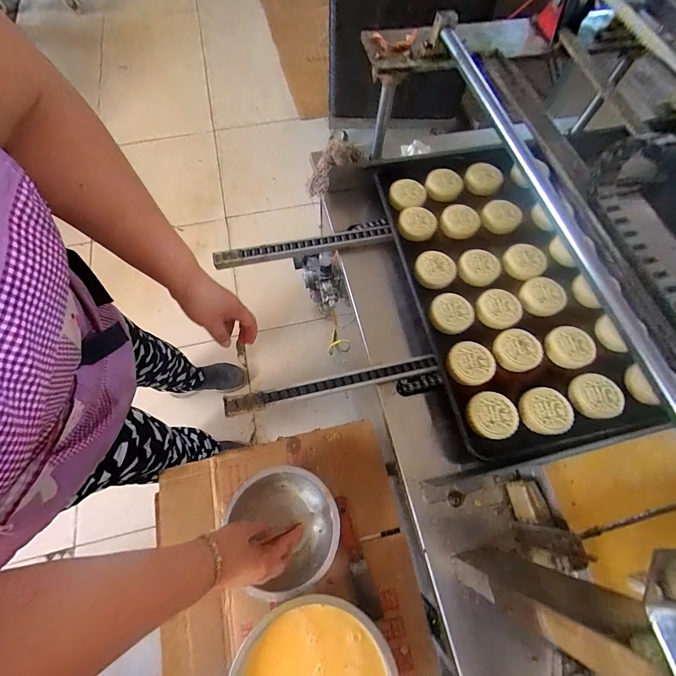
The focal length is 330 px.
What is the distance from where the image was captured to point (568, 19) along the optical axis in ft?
1.977

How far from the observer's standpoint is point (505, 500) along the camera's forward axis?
505mm

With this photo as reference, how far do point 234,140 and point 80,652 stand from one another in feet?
6.670

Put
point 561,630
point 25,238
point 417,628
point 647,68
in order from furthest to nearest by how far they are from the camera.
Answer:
point 647,68, point 417,628, point 561,630, point 25,238

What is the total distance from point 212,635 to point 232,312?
514 mm

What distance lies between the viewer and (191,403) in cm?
120.2

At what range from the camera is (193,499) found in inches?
23.66

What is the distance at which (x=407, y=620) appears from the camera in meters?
0.533

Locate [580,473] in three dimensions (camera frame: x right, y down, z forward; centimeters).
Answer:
(33.7, 18.9, 45.9)

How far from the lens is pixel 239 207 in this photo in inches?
61.28

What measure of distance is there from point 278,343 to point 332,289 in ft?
1.828

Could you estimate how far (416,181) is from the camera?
2.198ft

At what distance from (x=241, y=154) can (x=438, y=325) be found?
1636 mm

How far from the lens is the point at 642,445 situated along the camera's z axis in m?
0.469

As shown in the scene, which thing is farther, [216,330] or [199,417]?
[199,417]

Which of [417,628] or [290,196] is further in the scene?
[290,196]

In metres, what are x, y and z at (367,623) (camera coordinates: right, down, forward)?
(0.042, 0.409, 0.473)

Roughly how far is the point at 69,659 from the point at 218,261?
535 millimetres

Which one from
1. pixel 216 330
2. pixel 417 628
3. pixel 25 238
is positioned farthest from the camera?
pixel 417 628

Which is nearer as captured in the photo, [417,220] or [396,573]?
[396,573]

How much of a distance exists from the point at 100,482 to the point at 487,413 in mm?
658

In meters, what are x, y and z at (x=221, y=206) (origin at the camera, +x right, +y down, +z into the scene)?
(-0.569, -0.645, 1.590)

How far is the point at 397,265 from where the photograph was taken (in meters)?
0.671
